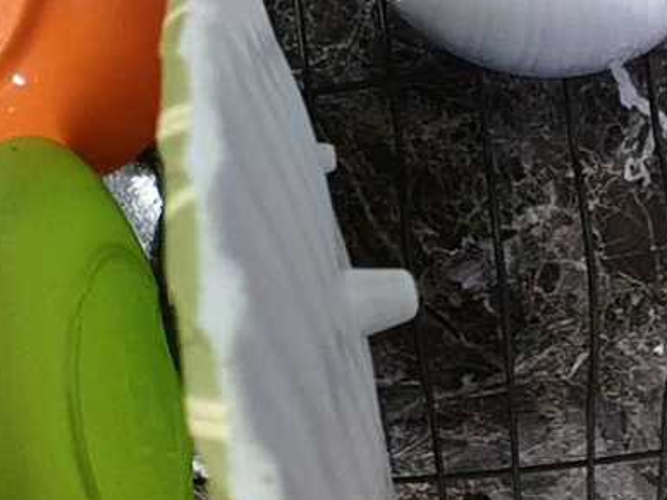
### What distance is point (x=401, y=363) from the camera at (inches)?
8.2

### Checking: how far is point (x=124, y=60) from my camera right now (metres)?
0.150

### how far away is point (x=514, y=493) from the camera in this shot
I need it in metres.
0.210

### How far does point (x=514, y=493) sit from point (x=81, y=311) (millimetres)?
174

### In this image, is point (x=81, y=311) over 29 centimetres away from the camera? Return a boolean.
False

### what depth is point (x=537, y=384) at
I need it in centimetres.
20.1

